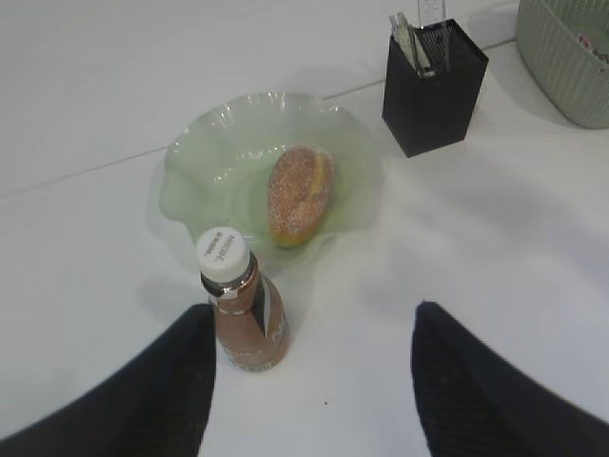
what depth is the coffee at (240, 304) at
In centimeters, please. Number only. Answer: 30.8
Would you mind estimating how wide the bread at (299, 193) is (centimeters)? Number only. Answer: 6.1
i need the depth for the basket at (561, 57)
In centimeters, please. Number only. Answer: 50.4
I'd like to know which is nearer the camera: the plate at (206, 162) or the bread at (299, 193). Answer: bread
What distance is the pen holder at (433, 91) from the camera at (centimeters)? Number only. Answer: 45.5
